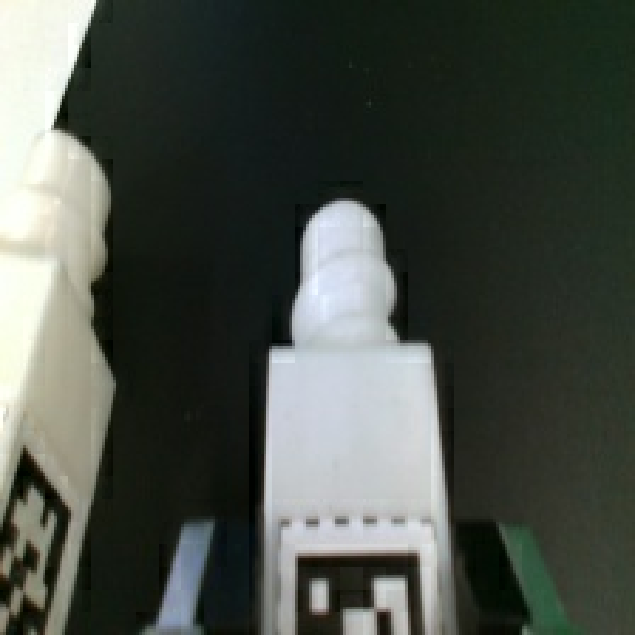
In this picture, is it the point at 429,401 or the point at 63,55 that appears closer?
the point at 429,401

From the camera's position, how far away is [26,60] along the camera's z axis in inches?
6.22

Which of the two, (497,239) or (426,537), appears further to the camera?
(497,239)

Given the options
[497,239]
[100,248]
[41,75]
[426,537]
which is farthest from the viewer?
[41,75]

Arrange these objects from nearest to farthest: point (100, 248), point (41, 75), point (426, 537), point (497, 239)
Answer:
point (426, 537)
point (100, 248)
point (497, 239)
point (41, 75)

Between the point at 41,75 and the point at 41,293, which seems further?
the point at 41,75

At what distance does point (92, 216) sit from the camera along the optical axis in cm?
11.1

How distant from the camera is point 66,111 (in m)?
0.15

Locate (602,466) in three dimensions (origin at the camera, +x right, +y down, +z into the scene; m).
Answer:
(0.069, 0.021, 0.111)

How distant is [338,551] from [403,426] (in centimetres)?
1.6

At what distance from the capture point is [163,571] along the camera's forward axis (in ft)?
0.33

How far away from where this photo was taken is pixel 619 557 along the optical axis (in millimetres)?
103

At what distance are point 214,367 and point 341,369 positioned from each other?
5.2cm

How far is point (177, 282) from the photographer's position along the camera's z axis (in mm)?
128

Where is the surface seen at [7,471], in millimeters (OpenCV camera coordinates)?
(-55, 16, 79)

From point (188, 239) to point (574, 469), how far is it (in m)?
0.11

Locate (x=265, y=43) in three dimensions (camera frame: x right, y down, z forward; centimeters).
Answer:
(-2.1, -5.5, 16.2)

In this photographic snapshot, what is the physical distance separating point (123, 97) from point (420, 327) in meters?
0.11

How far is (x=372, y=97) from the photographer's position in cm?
15.4

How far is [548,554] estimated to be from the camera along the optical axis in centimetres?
10.4

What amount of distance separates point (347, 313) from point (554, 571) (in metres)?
0.06

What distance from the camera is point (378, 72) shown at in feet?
0.52

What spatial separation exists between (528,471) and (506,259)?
0.04 metres
